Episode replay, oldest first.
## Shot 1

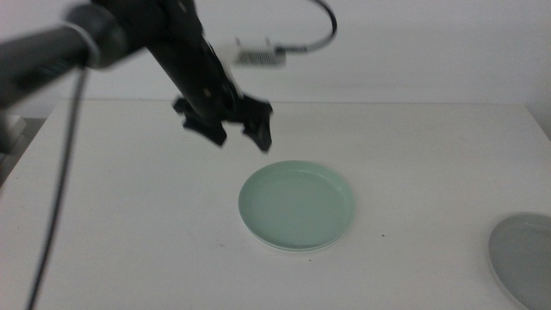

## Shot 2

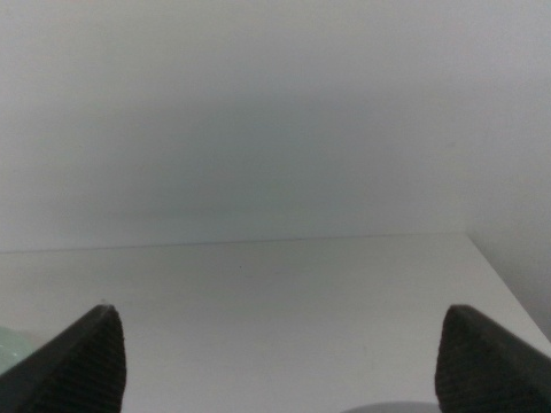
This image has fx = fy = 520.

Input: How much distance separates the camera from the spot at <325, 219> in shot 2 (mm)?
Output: About 655 millimetres.
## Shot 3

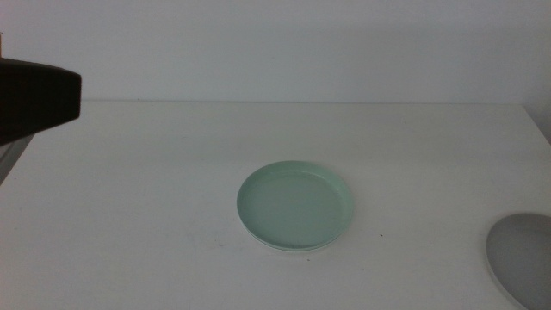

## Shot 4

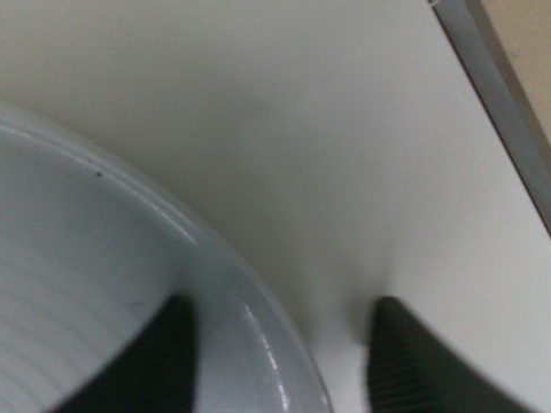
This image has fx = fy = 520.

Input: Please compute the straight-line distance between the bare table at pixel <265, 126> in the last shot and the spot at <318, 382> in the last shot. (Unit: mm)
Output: Best guess: 67 millimetres.
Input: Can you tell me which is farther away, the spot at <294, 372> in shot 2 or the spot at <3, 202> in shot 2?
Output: The spot at <3, 202> in shot 2, I'd say.
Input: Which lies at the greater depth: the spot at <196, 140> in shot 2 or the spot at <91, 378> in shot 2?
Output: Farther: the spot at <196, 140> in shot 2
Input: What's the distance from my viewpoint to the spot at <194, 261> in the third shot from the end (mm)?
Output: About 625 millimetres from the camera.
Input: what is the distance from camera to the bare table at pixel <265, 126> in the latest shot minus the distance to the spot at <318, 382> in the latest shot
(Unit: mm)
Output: -23 millimetres, approximately.
